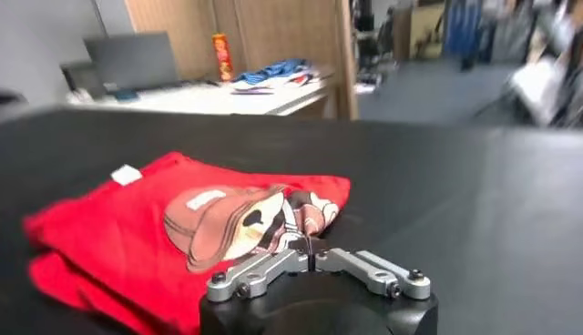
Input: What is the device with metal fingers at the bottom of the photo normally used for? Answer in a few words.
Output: gripping and picking up objects
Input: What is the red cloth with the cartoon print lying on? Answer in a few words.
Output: a black table
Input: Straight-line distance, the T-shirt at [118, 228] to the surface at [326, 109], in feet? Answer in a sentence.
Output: That's roughly 3.4 ft.
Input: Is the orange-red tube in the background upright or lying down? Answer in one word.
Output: upright
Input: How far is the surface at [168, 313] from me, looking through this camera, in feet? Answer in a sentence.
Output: The camera is 0.6 ft from the surface at [168, 313].
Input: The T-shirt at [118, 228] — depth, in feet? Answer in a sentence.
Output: The T-shirt at [118, 228] sits about 0.8 ft away.
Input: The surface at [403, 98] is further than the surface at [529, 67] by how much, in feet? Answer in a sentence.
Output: The surface at [403, 98] sits 4.2 ft further back.
